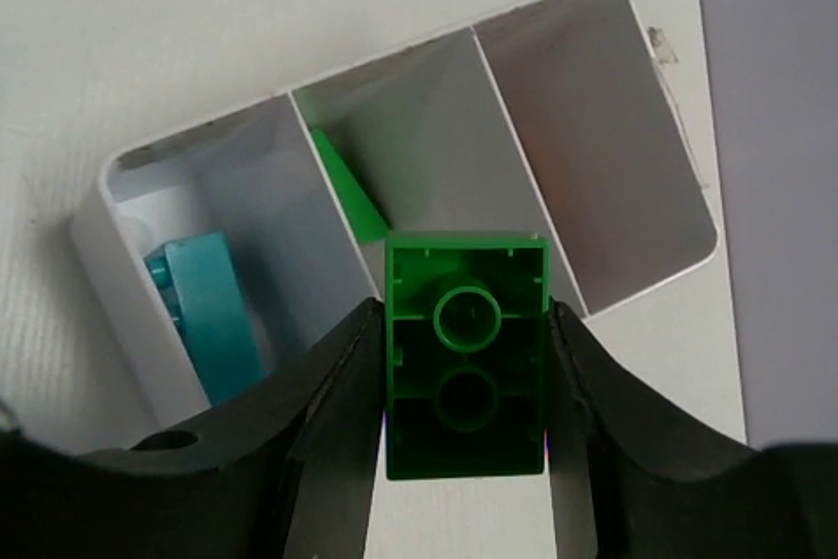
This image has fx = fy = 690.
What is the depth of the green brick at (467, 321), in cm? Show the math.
Physical size ≈ 4.8 cm
Opposite edges: (467, 234), (467, 475)
Size in pixels = 475 - 234 = 241 px
Depth = focal length * physical size / size in pixels = 690 * 4.8 / 241 = 13.7 cm
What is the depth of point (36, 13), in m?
0.230
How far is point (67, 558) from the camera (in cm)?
4.3
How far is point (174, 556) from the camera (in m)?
0.054
